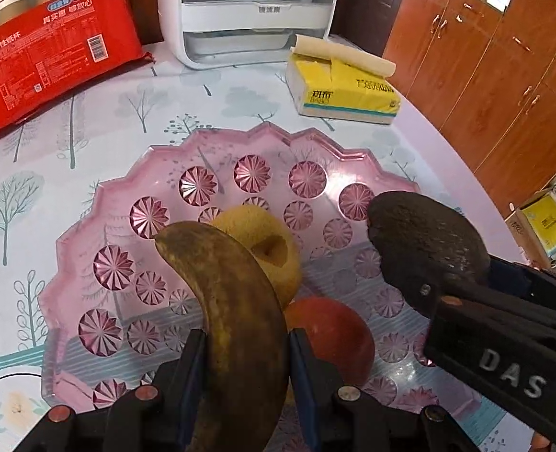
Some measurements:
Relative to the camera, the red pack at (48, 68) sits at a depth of 26.6 centimetres.
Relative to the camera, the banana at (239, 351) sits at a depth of 9.9 centimetres.
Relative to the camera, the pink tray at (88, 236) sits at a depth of 15.1 centimetres.
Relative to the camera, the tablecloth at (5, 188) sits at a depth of 22.7 centimetres.
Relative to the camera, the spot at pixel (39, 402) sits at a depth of 13.3 centimetres.
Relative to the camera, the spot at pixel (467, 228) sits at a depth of 13.4 centimetres.
